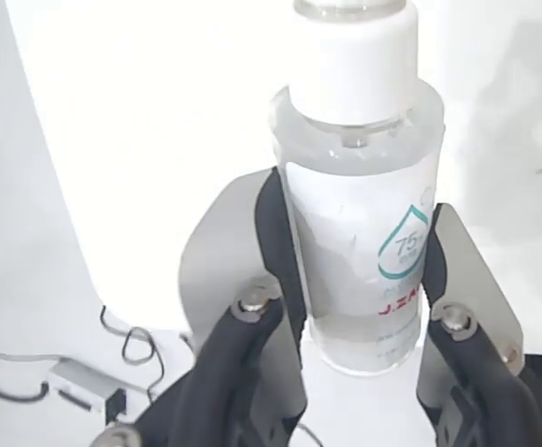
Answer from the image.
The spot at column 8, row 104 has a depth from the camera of 133.0 cm.
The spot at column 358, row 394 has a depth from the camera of 114.8 cm.
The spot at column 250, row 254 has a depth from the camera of 10.5 cm.
